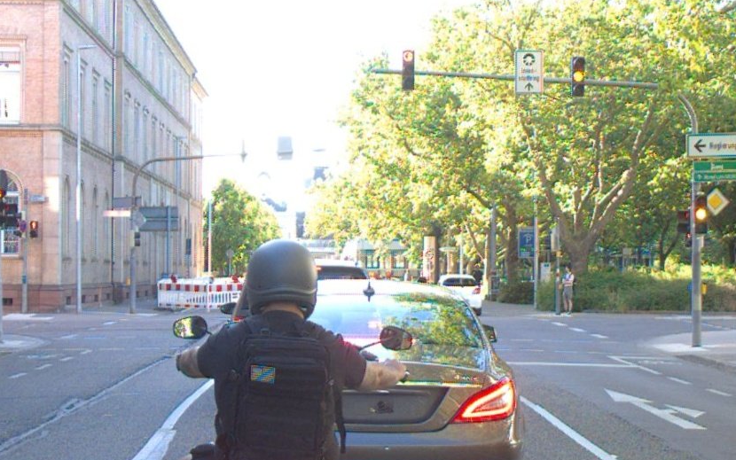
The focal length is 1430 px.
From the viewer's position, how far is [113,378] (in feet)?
68.0

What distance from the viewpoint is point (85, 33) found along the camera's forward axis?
53137 mm

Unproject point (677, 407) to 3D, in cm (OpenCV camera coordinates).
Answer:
(359, 197, 1666)

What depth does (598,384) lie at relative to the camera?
20.0m

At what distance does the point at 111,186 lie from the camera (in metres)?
59.8

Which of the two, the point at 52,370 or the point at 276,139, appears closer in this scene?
the point at 52,370

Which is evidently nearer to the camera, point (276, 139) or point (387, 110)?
point (276, 139)

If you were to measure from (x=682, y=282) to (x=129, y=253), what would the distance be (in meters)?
24.5

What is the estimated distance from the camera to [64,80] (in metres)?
48.9

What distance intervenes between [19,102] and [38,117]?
3.05ft

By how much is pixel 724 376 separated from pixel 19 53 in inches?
1266

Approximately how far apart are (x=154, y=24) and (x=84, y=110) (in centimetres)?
1860

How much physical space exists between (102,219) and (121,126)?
514cm

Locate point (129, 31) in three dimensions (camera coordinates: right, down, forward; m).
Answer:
(-10.56, -8.37, 63.42)

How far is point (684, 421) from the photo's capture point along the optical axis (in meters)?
15.1

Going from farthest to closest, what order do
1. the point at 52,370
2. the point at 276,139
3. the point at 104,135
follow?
the point at 104,135
the point at 276,139
the point at 52,370

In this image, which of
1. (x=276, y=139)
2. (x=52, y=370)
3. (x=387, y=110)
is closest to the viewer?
(x=52, y=370)

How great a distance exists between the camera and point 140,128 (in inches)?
2645

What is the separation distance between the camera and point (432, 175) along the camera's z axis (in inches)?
2877

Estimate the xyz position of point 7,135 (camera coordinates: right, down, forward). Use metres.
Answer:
(-12.13, -3.03, 48.09)

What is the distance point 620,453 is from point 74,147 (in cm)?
4127

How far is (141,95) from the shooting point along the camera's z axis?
67749 mm
